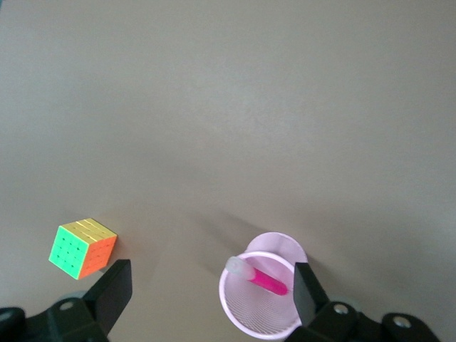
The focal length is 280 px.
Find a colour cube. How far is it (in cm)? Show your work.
Location: (83, 247)
Opposite edges: (56, 235), (107, 261)
Span in pixels = √((107 − 56)² + (261 − 235)²) = 57 px
Real span ≈ 8.6 cm
Depth = focal length × real span ÷ span in pixels = 280 × 8.6 ÷ 57 = 42.2 cm
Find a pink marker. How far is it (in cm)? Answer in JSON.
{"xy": [269, 281], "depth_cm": 31.4}
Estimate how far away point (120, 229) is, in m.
0.438
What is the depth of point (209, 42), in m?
0.380
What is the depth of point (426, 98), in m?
0.306
